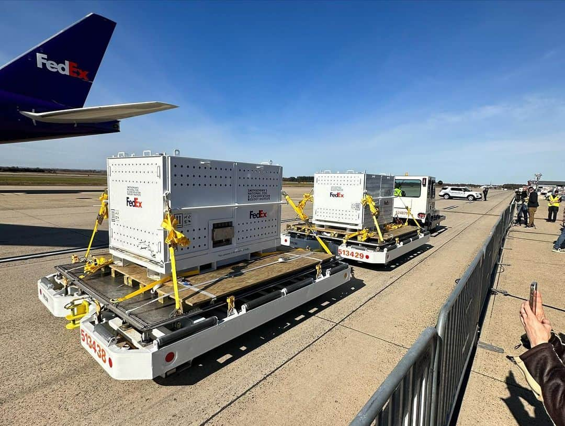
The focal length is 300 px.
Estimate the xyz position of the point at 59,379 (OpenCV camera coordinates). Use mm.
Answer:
(-2533, 1892, 3422)

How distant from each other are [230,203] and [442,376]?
3.56 m

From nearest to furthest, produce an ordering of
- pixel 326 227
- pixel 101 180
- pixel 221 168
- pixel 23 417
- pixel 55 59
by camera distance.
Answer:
pixel 23 417
pixel 221 168
pixel 326 227
pixel 55 59
pixel 101 180

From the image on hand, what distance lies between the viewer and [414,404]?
1944 millimetres

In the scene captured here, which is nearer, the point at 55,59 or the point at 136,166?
the point at 136,166

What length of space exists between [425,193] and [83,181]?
212 feet

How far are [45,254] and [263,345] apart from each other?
7.74 meters

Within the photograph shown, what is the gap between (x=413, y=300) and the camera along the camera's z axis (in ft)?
20.0

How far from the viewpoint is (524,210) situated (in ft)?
61.7

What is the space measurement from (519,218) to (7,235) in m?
25.7

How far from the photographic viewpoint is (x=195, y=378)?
11.6 ft

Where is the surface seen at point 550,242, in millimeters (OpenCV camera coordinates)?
(11076, 1202, 12477)

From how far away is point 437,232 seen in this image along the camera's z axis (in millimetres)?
15094

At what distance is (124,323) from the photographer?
3.62 metres

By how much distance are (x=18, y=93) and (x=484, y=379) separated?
55.9 feet

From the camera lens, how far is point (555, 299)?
621 centimetres

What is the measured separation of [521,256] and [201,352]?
10.9 meters

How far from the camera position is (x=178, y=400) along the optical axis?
10.4 ft

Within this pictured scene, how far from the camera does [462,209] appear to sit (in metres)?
28.7

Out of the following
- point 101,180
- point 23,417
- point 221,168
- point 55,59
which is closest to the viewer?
point 23,417

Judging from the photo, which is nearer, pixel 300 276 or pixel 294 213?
pixel 300 276

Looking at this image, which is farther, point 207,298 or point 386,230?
point 386,230

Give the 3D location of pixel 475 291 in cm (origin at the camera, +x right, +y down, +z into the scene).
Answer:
(262, 106, 409)
